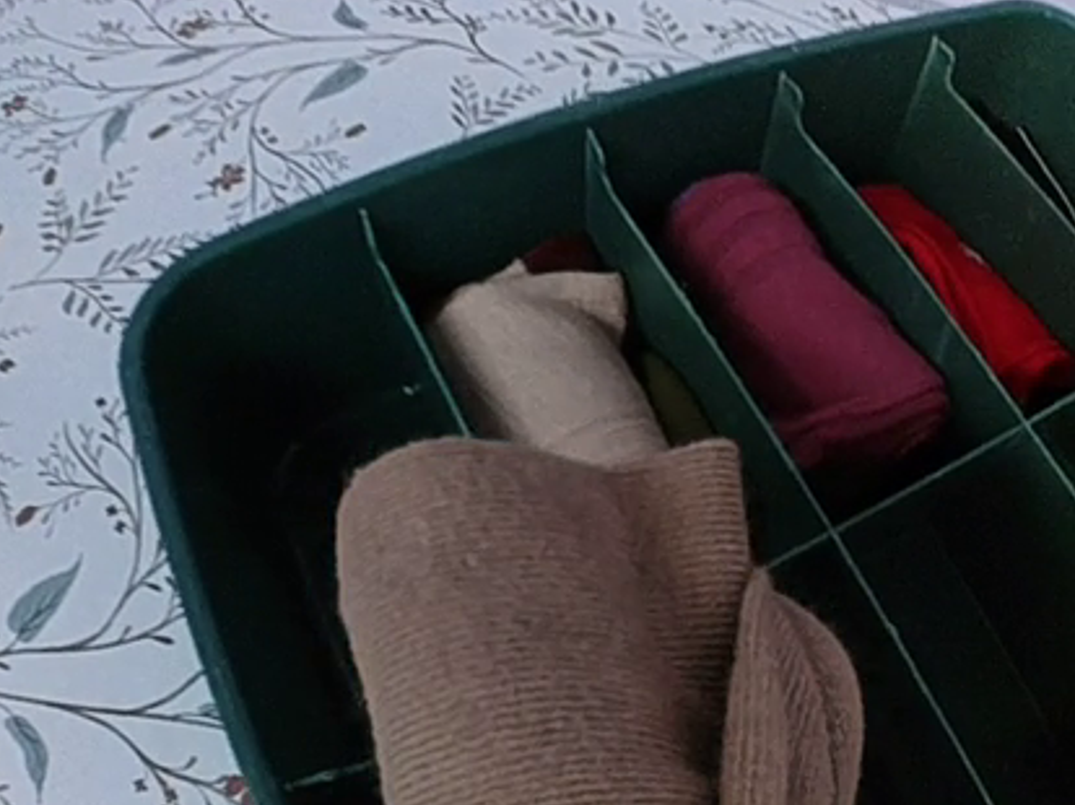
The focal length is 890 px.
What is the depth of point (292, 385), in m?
0.23
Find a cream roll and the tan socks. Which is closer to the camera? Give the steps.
Cream roll: at (546, 364), depth ≈ 20.4 cm
Tan socks: at (572, 741), depth ≈ 7.5 cm
Compare the depths: 7.5 < 20.4
Answer: tan socks
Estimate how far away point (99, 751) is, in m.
0.21
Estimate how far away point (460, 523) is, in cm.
8.8
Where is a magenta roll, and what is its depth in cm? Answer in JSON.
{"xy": [806, 325], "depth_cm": 21.0}
